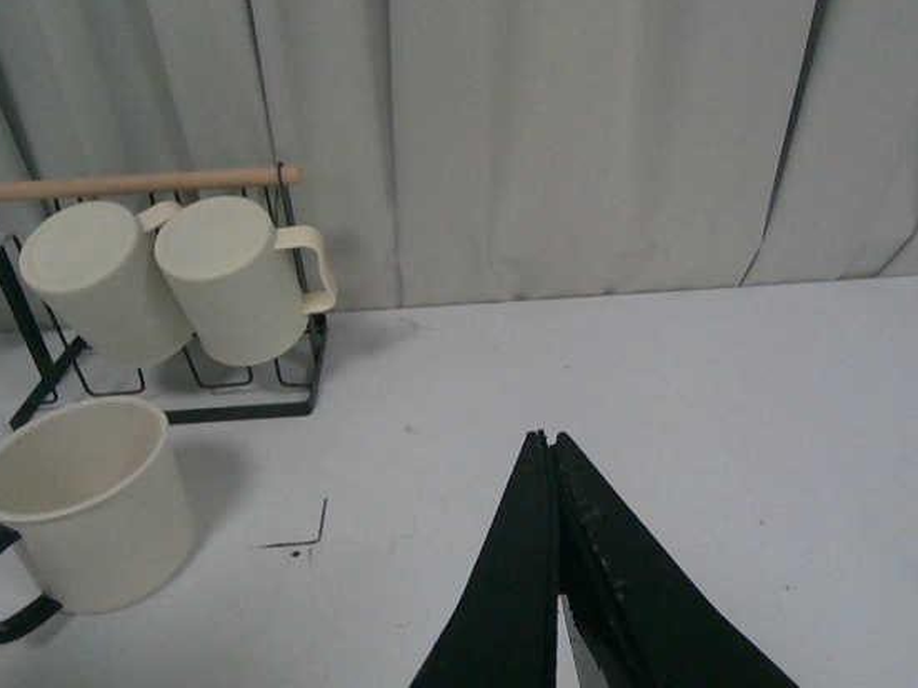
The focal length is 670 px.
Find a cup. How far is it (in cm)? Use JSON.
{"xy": [80, 507], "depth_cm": 32.2}
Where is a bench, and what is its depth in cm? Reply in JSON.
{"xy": [800, 440], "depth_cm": 48.7}
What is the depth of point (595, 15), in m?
0.496
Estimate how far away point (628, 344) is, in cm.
59.8
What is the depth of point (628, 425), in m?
0.504
